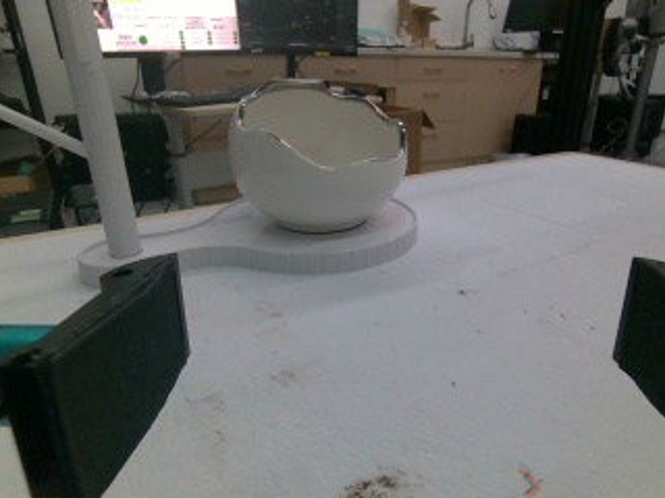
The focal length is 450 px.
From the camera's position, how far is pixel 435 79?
2921mm

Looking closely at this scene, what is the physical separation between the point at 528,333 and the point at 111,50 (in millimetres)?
1643

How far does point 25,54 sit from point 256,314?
287.8 centimetres

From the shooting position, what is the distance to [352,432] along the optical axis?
176mm

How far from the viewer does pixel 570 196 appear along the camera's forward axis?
0.47 meters

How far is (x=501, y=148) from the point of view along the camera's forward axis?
3.41 meters

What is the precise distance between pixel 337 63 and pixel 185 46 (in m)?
1.14

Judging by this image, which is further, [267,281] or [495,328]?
[267,281]

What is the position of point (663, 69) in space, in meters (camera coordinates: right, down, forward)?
(2.744, -1.490, 3.567)

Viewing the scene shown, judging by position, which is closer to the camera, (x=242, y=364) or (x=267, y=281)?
(x=242, y=364)

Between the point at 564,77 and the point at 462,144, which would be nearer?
the point at 564,77

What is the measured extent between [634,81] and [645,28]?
1.503 ft

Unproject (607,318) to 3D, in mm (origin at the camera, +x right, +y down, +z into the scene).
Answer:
(156, 40, 247)

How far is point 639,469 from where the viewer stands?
155 mm

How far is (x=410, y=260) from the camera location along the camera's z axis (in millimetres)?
324

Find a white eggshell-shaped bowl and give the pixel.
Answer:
(318, 156)

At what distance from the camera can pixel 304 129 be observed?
14.83 inches

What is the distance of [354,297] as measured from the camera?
27.7 centimetres
